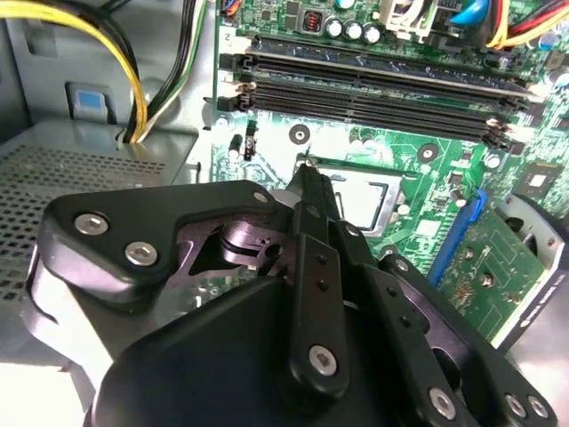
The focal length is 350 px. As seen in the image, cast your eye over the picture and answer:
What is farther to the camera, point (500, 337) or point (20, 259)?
point (500, 337)

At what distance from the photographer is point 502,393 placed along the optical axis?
0.271ft

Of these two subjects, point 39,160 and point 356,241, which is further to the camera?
point 39,160

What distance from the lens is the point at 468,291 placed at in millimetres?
208

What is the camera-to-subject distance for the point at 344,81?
0.18m

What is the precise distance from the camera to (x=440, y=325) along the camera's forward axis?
10.3 cm

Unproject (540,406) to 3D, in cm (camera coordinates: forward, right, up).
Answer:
(8.4, 6.2, -4.7)

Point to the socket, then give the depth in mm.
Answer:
[360, 190], 213 mm

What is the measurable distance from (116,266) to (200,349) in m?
0.02

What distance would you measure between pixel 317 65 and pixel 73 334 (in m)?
0.15

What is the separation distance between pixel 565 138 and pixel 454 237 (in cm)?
8.1

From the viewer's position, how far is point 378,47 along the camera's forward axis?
0.17 m

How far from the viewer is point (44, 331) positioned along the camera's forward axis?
3.00 inches

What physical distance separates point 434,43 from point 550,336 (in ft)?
0.77

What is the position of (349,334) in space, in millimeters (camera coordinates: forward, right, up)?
(85, 16, -30)

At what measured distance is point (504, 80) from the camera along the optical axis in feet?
0.56

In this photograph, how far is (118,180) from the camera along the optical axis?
6.18 inches

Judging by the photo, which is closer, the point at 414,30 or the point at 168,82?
the point at 414,30
